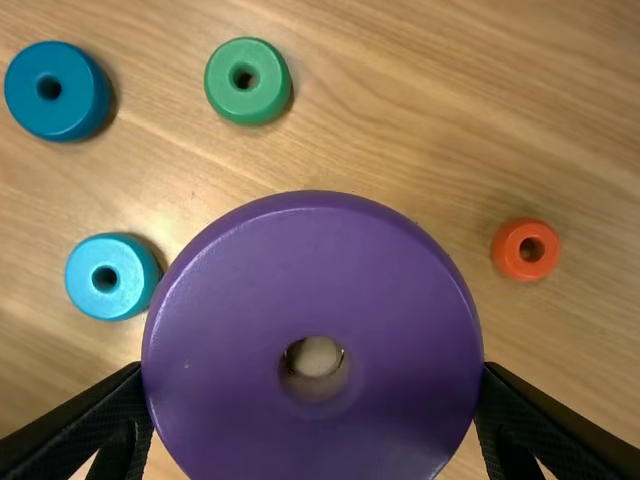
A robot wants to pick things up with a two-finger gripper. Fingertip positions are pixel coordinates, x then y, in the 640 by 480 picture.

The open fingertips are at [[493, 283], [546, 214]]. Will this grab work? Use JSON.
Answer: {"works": true}

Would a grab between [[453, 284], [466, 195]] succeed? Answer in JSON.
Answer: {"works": false, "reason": "misses"}

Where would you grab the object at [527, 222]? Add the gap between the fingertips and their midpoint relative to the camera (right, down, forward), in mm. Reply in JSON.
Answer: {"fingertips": [[512, 292], [526, 203]], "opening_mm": 63, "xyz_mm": [145, 5, 272]}

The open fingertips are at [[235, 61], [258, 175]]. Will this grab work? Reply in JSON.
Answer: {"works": false, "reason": "finger_hits_object"}

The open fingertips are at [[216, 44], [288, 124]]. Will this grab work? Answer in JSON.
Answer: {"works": true}

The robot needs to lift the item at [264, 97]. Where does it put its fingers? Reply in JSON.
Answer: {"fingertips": [[199, 113], [300, 60]]}

